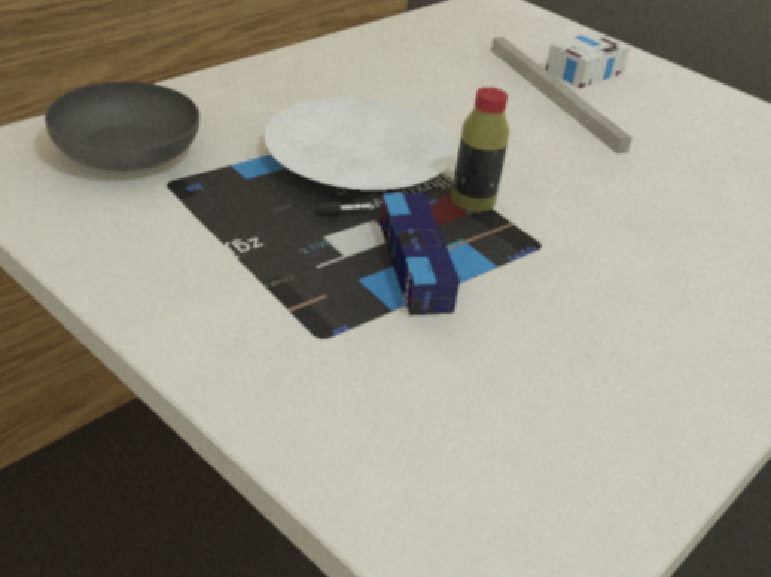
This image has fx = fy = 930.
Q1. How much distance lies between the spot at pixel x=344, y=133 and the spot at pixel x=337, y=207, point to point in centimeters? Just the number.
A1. 15.8

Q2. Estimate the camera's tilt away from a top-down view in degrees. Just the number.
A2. 52

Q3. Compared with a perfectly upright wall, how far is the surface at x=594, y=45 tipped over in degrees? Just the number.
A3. 90

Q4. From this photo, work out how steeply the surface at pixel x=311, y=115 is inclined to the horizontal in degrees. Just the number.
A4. 21

